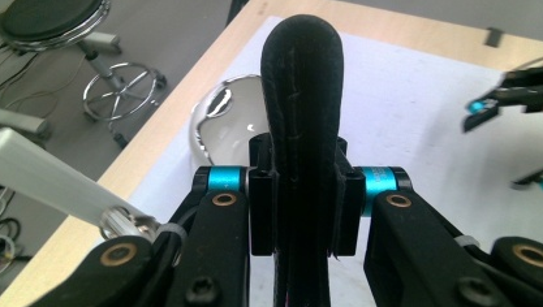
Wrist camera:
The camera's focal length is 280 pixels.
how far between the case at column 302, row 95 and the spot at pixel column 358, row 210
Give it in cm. 3.7
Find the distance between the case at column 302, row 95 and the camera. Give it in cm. 7.7
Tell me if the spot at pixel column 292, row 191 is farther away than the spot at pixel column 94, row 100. nope
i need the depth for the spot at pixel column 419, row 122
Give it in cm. 39.3
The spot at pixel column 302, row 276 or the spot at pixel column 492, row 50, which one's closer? spot at pixel column 302, row 276
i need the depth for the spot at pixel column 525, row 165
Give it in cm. 34.9
